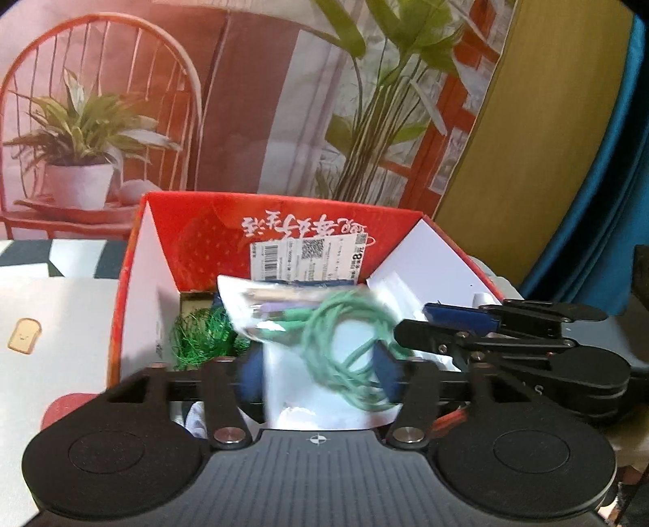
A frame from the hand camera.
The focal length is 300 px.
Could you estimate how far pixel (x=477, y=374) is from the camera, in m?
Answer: 0.084 metres
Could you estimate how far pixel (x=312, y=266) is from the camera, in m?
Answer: 0.321 metres
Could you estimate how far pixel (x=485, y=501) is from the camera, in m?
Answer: 0.035 metres
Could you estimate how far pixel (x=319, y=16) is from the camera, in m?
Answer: 0.319 metres
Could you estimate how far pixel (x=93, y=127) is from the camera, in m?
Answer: 0.324 metres
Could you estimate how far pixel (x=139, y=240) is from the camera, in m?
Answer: 0.180 metres
